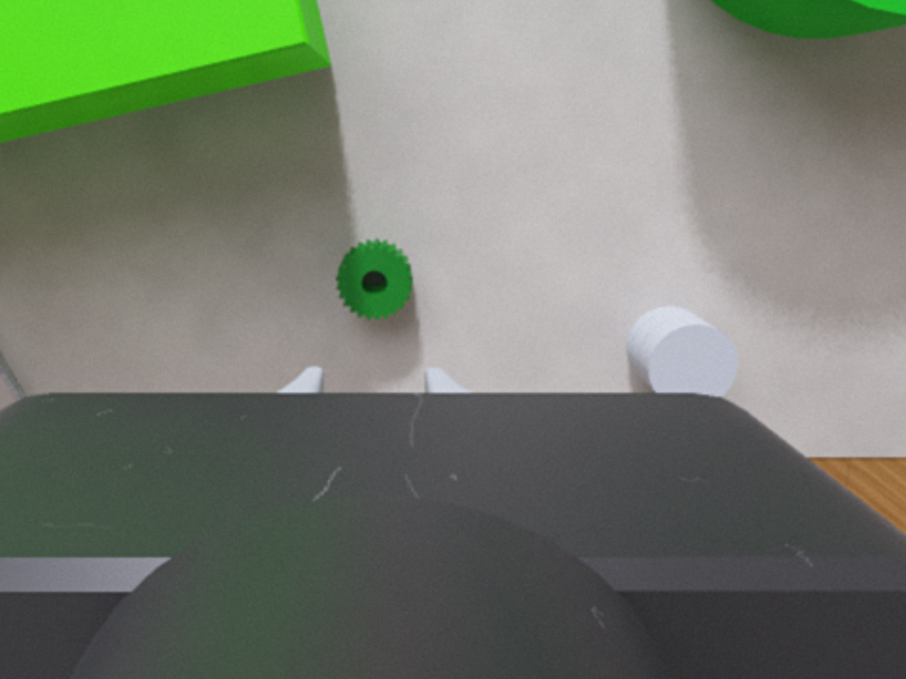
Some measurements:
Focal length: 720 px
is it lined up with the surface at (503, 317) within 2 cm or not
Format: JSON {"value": false}
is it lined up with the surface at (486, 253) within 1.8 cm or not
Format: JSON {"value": false}
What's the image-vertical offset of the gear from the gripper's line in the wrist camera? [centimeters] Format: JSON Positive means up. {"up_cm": 1.1}
